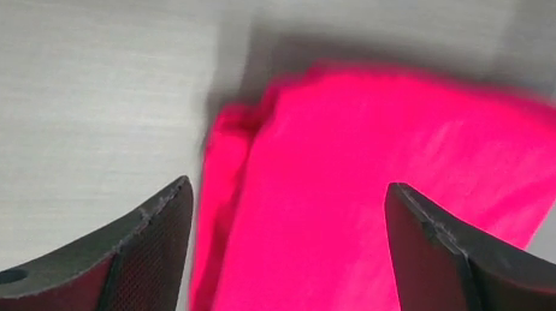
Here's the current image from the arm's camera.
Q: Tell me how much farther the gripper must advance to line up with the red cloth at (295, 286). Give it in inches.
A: 1.4
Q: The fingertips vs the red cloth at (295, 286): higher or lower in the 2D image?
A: higher
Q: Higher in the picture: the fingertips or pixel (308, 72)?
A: pixel (308, 72)
